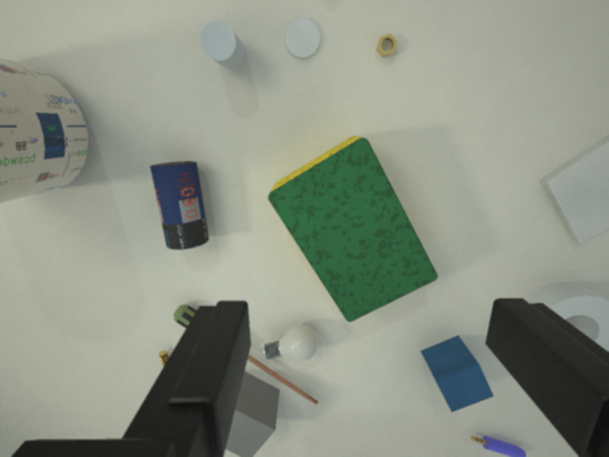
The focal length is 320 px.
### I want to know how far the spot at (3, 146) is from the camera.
13.7cm.

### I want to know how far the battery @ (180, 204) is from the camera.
18.1cm.

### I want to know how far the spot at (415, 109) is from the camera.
18.8cm.

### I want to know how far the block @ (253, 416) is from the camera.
21.9cm.

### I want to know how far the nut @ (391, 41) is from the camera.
17.5cm.

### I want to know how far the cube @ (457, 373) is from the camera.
21.0cm.

